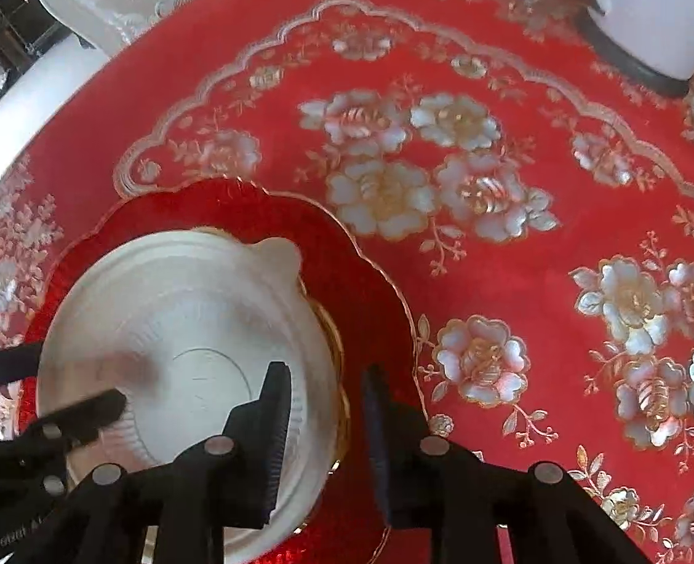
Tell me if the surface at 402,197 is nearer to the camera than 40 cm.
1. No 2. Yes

2.

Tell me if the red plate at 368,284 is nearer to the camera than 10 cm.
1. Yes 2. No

2.

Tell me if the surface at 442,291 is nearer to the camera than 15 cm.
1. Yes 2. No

2.

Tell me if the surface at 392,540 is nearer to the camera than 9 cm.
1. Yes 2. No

2.

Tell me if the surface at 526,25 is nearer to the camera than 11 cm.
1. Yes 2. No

2.

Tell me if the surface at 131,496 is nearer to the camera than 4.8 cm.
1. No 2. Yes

1.

